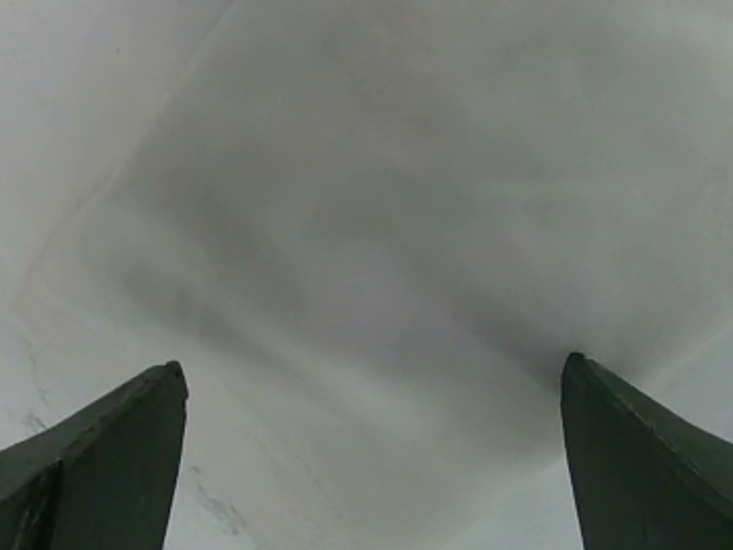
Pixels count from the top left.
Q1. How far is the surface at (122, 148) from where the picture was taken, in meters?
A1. 0.160 meters.

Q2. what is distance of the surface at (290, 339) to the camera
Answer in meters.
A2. 0.171 meters.

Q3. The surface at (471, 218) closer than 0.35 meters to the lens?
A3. Yes.

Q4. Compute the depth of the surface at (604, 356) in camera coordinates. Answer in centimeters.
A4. 14.9 centimeters.

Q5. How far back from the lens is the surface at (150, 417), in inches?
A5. 5.0 inches.

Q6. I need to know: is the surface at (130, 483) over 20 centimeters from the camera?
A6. No.

